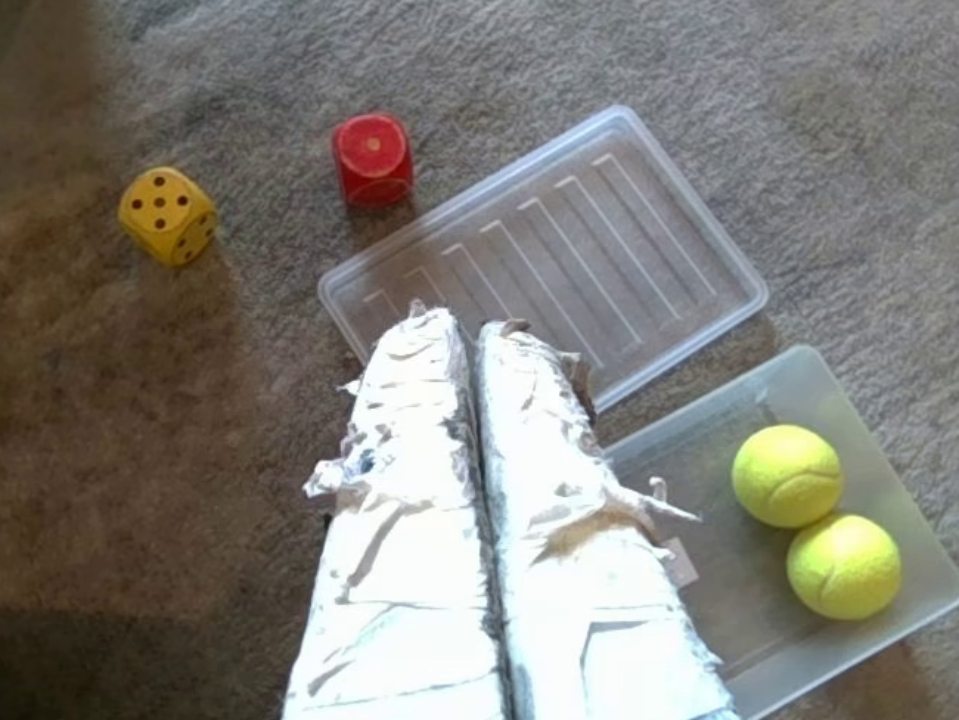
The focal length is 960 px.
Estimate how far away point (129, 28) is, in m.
0.728
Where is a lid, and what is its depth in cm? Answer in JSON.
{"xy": [582, 247], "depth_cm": 68.1}
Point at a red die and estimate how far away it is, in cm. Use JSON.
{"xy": [372, 139], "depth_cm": 65.4}
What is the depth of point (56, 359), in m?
0.669
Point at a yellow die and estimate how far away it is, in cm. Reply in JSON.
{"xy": [168, 217], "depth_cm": 63.8}
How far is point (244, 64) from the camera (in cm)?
72.1
